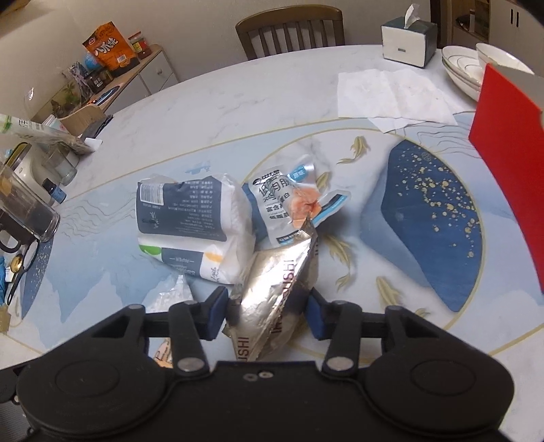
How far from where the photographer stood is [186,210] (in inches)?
7.28

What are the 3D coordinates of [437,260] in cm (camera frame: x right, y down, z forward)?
(14.0, 2.4, 17.4)

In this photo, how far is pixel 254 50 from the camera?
934mm

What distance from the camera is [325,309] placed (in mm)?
100

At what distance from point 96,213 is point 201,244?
247 mm

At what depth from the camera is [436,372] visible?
45mm

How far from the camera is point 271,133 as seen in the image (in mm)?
307

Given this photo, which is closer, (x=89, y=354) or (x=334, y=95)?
(x=89, y=354)

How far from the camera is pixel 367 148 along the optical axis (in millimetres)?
255

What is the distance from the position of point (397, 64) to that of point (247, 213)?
16.60 inches

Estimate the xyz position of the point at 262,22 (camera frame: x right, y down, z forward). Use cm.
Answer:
(-2.2, -88.7, 80.0)

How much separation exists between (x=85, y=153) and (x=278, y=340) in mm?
614

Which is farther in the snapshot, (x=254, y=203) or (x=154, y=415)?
(x=254, y=203)

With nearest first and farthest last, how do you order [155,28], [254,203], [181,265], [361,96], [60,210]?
[181,265] < [254,203] < [361,96] < [60,210] < [155,28]

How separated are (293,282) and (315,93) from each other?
32.6cm

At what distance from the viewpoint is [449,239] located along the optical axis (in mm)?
179

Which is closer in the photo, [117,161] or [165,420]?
[165,420]

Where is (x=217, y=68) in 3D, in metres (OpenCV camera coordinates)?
(-0.241, -0.791, 1.021)

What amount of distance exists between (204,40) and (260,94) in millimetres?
877

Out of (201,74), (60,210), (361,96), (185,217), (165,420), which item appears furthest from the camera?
(201,74)

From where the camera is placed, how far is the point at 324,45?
866mm

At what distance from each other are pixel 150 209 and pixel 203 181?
5.9 centimetres

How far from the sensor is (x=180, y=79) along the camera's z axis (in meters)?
1.058
